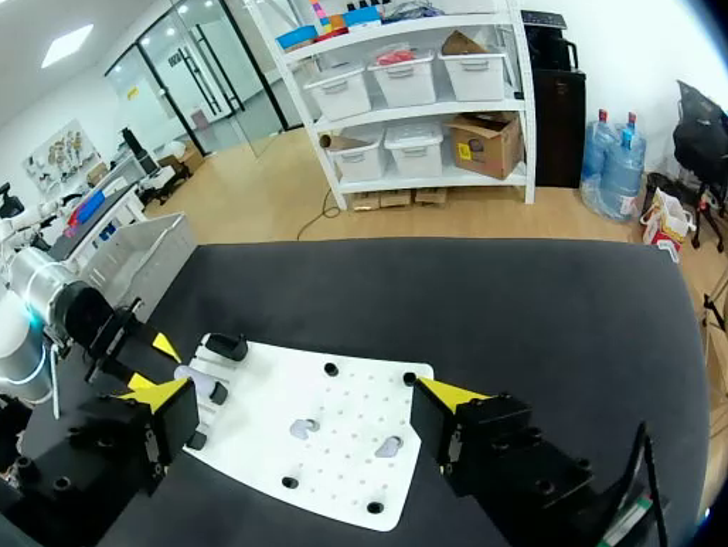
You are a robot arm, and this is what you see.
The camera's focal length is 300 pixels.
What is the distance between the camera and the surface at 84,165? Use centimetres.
282.6 cm

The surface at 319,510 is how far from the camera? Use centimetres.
19.5 cm

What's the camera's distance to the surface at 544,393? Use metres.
0.224 m

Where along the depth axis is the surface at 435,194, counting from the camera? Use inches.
65.1 in

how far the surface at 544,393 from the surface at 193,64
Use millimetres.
4514 mm

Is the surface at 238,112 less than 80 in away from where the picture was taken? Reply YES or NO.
NO

